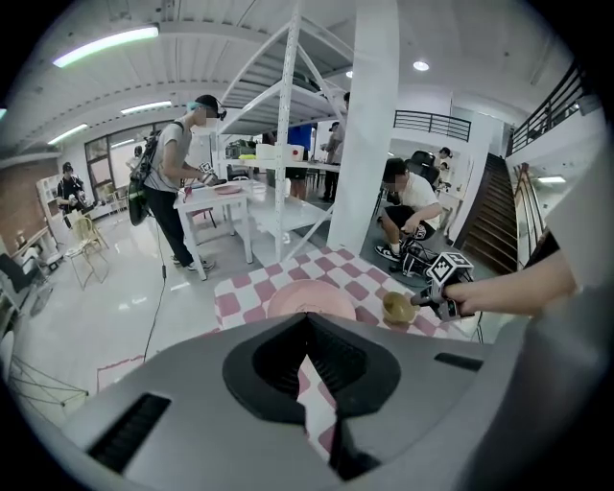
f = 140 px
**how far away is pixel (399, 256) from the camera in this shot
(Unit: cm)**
121.7 cm

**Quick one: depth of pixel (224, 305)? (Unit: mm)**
391 mm

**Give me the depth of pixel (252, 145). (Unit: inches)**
59.4 in

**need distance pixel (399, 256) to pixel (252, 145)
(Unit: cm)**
203.4 cm

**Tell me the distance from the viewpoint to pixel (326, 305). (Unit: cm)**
43.1 cm

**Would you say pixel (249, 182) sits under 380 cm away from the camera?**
Yes

